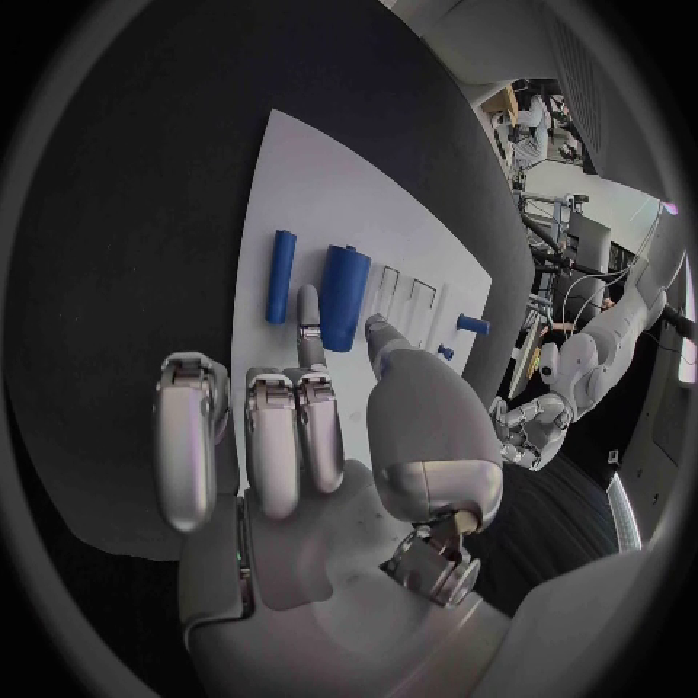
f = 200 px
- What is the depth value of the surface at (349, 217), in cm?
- 14.3 centimeters
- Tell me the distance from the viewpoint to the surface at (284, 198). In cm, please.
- 11.7 centimeters
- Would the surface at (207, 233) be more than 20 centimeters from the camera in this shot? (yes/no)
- No
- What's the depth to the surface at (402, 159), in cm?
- 14.9 centimeters
